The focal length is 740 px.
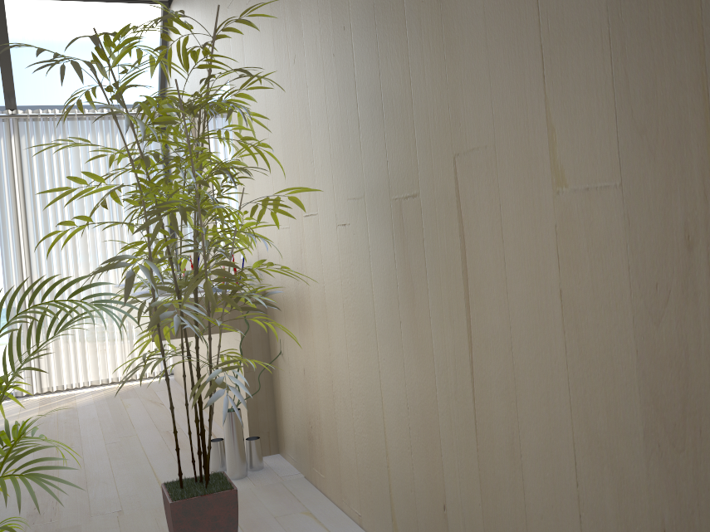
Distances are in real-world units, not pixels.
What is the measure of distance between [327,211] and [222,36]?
2.22 feet

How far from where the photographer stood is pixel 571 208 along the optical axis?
136cm

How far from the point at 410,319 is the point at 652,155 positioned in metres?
0.98

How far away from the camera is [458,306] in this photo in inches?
70.2

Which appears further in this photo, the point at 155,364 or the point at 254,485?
the point at 254,485

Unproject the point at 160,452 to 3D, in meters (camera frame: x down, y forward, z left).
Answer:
(0.92, 3.67, 0.96)

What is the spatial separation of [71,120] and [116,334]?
5.42 ft

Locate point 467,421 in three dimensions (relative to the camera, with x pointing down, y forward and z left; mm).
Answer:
(377, 1801, -272)

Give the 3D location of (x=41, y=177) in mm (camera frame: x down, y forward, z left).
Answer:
(-653, 5371, 2300)

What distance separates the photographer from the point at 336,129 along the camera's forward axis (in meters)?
2.41

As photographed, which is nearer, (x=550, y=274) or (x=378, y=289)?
(x=550, y=274)

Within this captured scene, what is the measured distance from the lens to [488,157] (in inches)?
62.9

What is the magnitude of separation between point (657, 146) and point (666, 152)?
0.07 feet

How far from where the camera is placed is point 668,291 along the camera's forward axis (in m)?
1.17

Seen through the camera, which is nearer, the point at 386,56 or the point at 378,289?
the point at 386,56

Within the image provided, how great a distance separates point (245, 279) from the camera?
2.20m

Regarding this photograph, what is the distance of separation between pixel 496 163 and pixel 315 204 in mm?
1197

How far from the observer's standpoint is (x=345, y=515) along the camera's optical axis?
266cm

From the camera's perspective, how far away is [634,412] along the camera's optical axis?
1.26m

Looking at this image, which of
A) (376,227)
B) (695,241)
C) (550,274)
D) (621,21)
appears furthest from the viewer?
(376,227)

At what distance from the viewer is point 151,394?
16.9 feet

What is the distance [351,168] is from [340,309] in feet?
1.66

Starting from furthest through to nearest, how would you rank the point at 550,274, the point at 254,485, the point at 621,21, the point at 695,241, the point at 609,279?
the point at 254,485
the point at 550,274
the point at 609,279
the point at 621,21
the point at 695,241
